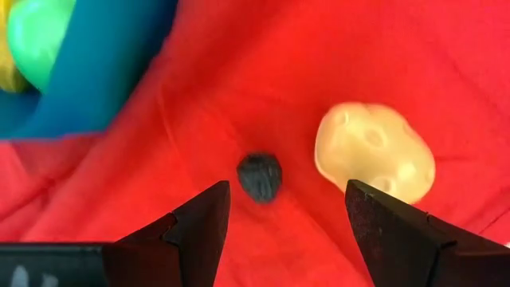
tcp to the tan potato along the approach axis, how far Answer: Roughly 1.1 centimetres
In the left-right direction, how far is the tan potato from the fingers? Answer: Right 4.2 centimetres
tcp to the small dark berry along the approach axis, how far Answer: Roughly 2.8 centimetres
